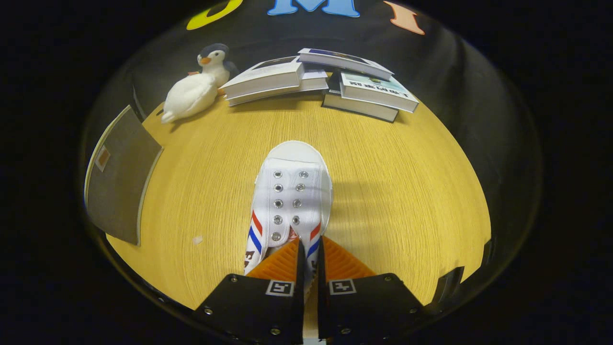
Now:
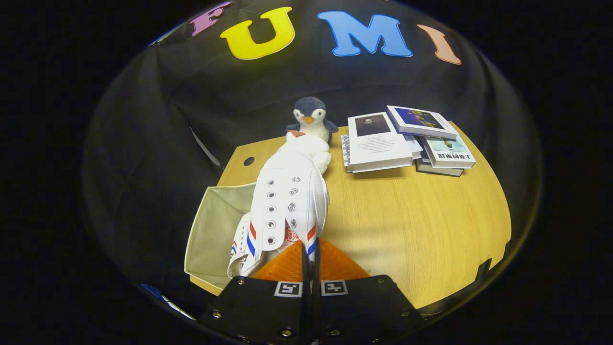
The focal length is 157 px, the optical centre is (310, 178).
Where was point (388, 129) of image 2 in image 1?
[289, 61]
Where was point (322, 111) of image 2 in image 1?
[220, 52]
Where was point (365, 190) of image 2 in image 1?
[236, 123]
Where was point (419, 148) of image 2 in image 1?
[323, 76]
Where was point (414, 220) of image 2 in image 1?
hidden
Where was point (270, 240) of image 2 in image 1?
moved
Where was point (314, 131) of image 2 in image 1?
[210, 71]
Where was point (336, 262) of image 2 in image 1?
on the gripper
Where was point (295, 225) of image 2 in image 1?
moved
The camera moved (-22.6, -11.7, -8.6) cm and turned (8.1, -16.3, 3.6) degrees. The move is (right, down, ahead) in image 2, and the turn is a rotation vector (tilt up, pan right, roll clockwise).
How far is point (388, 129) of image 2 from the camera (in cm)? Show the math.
In image 1: (289, 61)
Lens distortion: too large to triangulate
Depth by eye ≈ 43.1 cm
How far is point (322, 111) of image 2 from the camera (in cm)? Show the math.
In image 1: (220, 52)
Lens distortion: too large to triangulate
Depth by eye ≈ 44.0 cm
